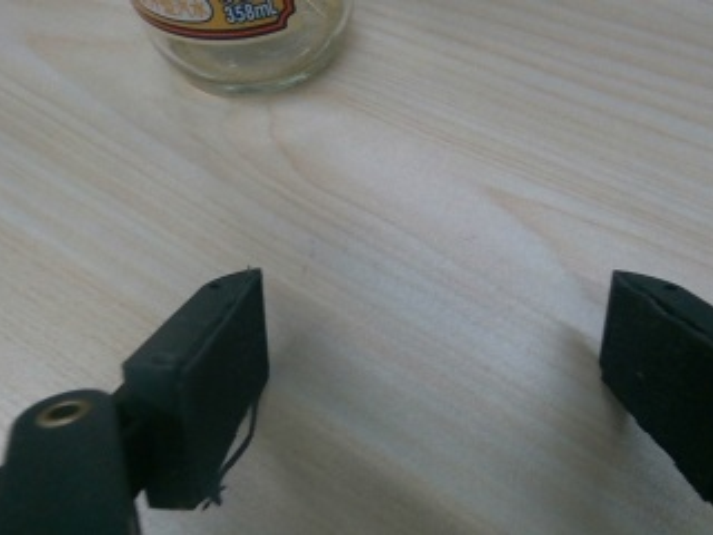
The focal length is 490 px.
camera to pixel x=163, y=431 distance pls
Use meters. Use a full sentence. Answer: From where the picture was taken, pixel x=163, y=431 is about 0.064 m away.
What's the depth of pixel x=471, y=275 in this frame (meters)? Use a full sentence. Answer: Along the camera's viewing axis, pixel x=471, y=275 is 0.114 m out.
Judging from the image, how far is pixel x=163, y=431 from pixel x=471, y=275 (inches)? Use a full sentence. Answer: The real-world distance between pixel x=163, y=431 and pixel x=471, y=275 is approximately 2.9 in.
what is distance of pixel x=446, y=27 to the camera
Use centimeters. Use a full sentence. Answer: Seen from the camera, pixel x=446, y=27 lies at a depth of 15.6 cm.
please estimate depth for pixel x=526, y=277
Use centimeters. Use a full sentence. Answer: From the lens, pixel x=526, y=277 is about 11.2 cm away.
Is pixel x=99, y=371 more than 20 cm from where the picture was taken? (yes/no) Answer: No.
